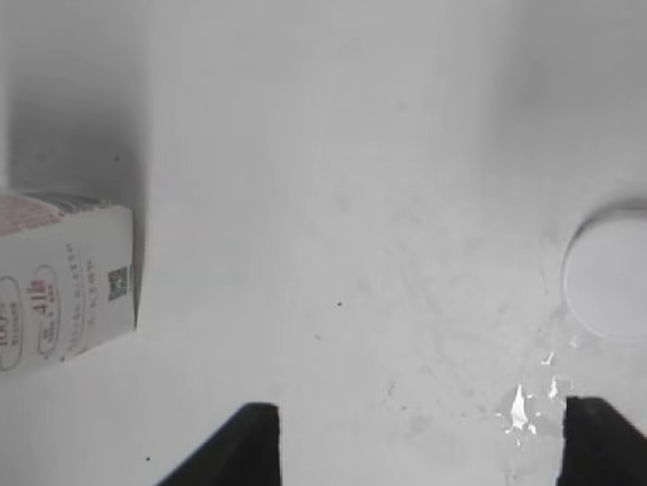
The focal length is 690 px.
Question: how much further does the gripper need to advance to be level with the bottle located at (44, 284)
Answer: About 10.7 cm

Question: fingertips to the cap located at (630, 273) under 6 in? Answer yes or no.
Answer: Yes

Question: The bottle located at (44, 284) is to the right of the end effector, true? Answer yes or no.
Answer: No

